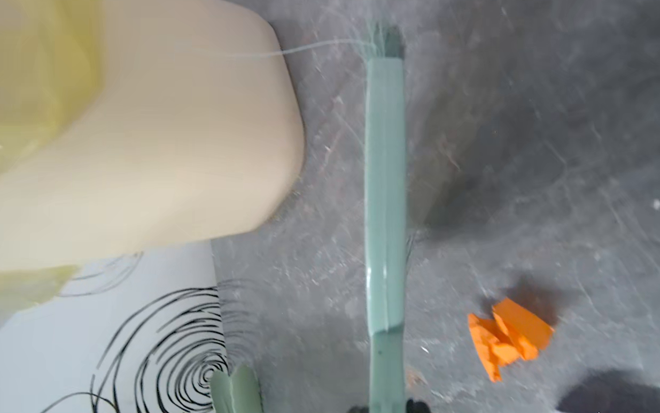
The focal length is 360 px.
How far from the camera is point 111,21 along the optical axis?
26.4 cm

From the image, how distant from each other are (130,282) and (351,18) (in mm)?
575

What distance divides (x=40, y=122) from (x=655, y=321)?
11.84 inches

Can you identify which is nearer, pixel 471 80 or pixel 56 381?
pixel 471 80

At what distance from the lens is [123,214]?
0.28 meters

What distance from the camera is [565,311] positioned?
0.14m

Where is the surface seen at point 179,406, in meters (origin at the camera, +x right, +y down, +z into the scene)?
(-0.252, 0.325, 0.659)

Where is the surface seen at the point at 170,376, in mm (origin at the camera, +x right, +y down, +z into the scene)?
(-266, 275, 659)

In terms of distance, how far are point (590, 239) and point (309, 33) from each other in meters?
0.26

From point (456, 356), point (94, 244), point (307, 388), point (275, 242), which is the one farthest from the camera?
point (275, 242)

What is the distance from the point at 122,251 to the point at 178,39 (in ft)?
0.56

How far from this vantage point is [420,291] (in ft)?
0.72

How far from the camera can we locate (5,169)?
222mm

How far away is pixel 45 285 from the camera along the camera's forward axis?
1.129 feet

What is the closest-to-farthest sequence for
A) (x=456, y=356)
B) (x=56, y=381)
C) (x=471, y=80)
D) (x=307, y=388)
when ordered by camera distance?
(x=471, y=80) < (x=456, y=356) < (x=307, y=388) < (x=56, y=381)

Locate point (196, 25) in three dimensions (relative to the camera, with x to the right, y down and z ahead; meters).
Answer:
(-0.102, -0.134, 0.309)

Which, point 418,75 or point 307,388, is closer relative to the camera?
point 418,75

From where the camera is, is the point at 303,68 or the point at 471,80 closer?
the point at 471,80

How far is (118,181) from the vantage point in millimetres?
261

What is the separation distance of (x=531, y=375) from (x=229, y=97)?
26.9 centimetres

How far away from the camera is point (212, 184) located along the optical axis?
11.84 inches

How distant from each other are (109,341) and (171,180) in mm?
474

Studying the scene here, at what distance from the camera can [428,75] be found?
20.3 cm
